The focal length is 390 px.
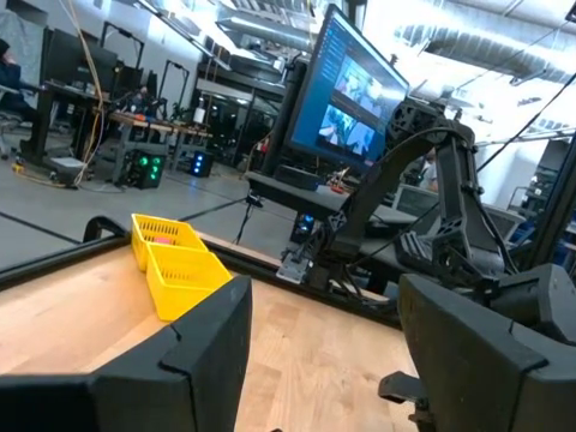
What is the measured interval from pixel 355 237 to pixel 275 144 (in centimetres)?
55.4

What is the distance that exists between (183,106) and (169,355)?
5.788m

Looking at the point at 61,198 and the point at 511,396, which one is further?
the point at 61,198

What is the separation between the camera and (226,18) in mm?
5326

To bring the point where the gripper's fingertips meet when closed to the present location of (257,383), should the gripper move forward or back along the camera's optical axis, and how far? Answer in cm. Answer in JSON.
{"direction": "forward", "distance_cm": 33.4}

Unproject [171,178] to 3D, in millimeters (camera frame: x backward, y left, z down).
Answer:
(-5437, 1637, -528)

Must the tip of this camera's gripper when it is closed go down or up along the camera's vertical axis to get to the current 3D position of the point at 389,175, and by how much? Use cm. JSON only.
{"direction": "up", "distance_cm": 8.7}

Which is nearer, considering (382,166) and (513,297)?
(513,297)

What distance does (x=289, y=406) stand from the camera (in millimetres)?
422

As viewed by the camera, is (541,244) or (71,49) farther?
(71,49)

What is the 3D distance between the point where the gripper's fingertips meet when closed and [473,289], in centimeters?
36.4

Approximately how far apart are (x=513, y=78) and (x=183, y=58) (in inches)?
165.47

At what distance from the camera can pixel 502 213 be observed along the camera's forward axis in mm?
1785

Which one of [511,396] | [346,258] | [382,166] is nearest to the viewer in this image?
[511,396]

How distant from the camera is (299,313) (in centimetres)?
66.6

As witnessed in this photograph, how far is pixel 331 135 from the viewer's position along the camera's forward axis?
1295mm

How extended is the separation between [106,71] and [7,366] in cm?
464.0

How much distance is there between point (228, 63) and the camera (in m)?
5.526

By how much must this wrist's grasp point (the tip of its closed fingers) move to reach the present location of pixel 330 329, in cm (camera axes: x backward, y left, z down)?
(-53.5, -6.1, 16.8)

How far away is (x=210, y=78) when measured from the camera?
5.536 meters

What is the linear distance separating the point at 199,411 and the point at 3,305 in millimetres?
489

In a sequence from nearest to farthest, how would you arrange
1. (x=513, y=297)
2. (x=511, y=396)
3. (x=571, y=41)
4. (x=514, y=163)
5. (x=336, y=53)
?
(x=511, y=396), (x=513, y=297), (x=336, y=53), (x=571, y=41), (x=514, y=163)

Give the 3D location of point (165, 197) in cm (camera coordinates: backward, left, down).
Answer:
(-475.3, 150.5, -22.7)

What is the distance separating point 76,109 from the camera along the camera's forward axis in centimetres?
445.9

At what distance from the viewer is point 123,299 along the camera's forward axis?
20.87 inches

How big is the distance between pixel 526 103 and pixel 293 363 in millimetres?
5279

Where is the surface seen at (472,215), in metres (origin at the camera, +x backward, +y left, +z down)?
(-0.481, -0.229, -0.001)
